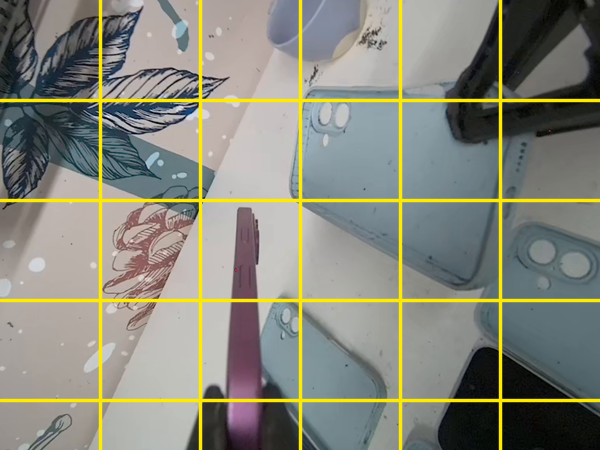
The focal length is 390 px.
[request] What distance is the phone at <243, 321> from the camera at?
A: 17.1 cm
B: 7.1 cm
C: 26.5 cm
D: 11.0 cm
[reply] D: 11.0 cm
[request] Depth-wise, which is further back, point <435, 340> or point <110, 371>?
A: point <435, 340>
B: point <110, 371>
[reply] B: point <110, 371>
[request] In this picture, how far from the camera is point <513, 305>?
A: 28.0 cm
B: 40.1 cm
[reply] A: 28.0 cm
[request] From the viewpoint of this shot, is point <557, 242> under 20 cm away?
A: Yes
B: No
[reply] B: No
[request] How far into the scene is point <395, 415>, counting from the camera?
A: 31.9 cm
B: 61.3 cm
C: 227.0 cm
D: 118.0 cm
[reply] A: 31.9 cm
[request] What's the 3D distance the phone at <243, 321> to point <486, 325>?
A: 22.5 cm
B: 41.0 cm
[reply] A: 22.5 cm
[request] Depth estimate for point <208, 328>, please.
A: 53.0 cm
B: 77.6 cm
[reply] A: 53.0 cm
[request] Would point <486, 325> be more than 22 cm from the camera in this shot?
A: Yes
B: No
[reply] A: Yes
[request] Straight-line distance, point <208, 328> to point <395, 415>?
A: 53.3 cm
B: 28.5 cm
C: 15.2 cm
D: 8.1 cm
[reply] B: 28.5 cm
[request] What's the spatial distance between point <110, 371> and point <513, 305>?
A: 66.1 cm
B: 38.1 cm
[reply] A: 66.1 cm
